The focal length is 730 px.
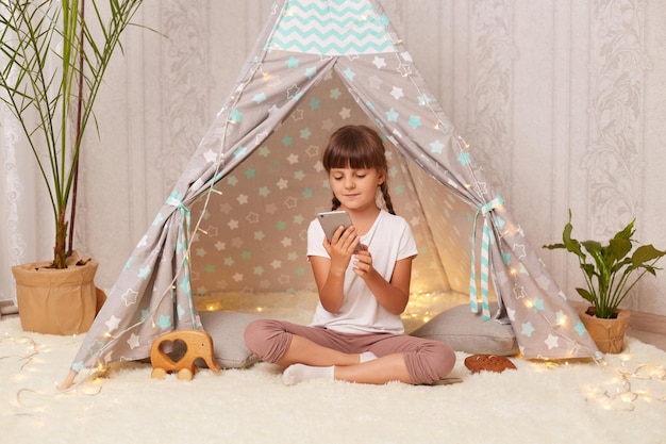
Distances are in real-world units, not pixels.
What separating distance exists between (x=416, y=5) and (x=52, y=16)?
1.57m

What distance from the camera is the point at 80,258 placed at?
2824 mm

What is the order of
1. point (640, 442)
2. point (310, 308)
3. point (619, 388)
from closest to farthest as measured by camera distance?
1. point (640, 442)
2. point (619, 388)
3. point (310, 308)

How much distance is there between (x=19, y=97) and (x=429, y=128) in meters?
1.80

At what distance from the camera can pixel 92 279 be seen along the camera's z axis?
2.74 m

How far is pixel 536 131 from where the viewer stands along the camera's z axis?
3045 mm

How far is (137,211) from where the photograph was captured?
131 inches

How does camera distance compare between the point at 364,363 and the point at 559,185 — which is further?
the point at 559,185

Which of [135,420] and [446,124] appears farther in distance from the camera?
[446,124]

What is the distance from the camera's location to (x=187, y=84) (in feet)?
10.8

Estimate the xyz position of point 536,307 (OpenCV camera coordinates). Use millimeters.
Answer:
(623, 260, 2221)

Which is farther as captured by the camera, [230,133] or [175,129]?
[175,129]

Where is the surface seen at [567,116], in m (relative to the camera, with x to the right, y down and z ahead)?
(0.96, -0.43, 2.97)

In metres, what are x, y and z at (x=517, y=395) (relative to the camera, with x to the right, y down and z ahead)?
(0.49, 0.46, 1.94)

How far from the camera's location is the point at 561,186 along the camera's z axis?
3.01 m

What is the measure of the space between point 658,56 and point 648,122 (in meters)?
0.25

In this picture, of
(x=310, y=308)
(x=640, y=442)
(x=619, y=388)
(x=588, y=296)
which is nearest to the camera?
(x=640, y=442)

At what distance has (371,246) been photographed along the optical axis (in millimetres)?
2211

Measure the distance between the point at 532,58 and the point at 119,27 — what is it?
1.77 metres

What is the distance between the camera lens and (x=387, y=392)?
1.93 m

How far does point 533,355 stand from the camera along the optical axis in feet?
7.30

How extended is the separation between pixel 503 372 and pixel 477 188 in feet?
1.79

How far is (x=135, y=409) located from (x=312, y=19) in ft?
4.12
